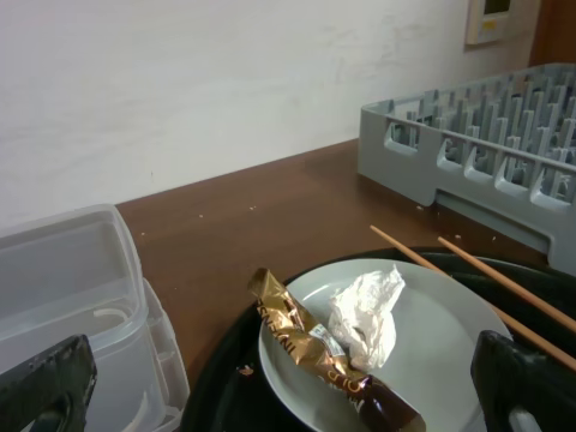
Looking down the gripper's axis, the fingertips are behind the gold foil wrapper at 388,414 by 8.1 cm.
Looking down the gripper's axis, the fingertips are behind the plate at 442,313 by 19.5 cm.
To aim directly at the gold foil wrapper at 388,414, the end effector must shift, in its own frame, down.
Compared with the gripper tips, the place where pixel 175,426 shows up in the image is lower.
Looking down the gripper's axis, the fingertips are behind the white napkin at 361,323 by 15.5 cm.
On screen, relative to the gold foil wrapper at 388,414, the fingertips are higher.
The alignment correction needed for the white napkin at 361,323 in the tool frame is 5.7 cm right and 12.7 cm down.
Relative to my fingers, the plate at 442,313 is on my right.
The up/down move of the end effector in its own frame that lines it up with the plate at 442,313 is 15.2 cm down.
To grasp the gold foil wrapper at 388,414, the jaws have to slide right.
